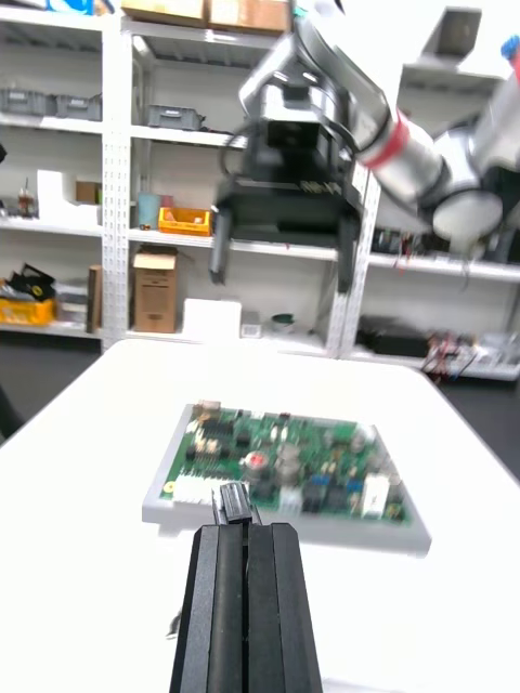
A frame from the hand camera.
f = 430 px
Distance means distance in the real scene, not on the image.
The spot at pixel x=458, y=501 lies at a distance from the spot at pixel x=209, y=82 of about 2.65 m.
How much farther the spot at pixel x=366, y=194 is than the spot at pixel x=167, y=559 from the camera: 1.70 m.
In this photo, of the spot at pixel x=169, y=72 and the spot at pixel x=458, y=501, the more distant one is the spot at pixel x=169, y=72.
